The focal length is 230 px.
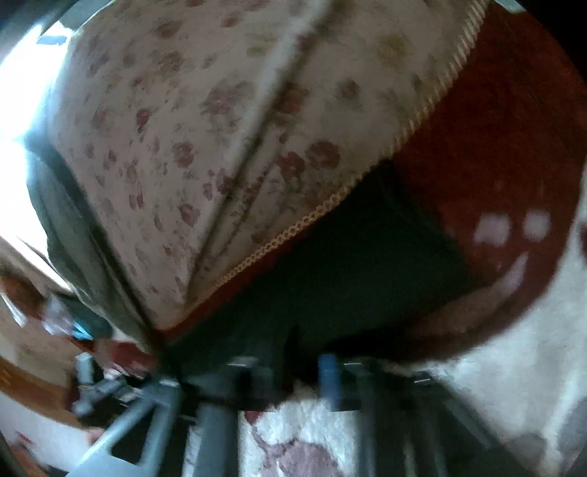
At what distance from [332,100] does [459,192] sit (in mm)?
98

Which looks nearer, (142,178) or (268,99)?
(268,99)

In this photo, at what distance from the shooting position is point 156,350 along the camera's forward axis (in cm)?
44.8

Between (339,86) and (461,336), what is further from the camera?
(339,86)

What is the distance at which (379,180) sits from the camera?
143 millimetres

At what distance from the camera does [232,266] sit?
0.247 meters

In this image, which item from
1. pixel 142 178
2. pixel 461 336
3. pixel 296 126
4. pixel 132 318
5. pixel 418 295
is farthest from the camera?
pixel 132 318

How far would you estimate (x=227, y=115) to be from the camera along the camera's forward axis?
0.146 m

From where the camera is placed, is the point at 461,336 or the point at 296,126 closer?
the point at 461,336

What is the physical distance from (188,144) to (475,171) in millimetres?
223

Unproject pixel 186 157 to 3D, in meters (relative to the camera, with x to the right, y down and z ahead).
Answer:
(-0.102, -0.096, 0.179)

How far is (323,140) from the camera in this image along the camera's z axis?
14.3 cm

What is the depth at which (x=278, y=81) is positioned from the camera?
0.392ft

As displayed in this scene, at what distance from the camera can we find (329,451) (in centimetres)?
8.2

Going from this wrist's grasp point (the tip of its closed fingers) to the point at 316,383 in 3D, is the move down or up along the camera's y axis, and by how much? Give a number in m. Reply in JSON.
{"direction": "down", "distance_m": 0.031}

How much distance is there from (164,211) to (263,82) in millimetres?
176

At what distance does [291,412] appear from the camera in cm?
11.2

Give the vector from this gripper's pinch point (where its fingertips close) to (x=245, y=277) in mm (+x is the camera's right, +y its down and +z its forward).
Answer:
(-53, -19, 103)

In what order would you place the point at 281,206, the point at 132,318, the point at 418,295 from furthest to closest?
the point at 132,318, the point at 281,206, the point at 418,295

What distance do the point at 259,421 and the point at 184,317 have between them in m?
0.280

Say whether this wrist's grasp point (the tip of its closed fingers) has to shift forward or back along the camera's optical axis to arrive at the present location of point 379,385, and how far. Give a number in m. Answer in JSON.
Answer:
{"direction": "back", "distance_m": 0.062}

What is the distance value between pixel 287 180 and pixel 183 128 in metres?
0.115

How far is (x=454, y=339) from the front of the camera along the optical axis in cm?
7.3

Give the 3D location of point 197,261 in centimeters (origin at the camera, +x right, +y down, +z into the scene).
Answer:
(-11.4, 0.1, 24.5)

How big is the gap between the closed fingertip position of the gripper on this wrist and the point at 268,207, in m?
0.104

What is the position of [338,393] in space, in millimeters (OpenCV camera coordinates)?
(15, 48, 71)

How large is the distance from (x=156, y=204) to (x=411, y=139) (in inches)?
10.26
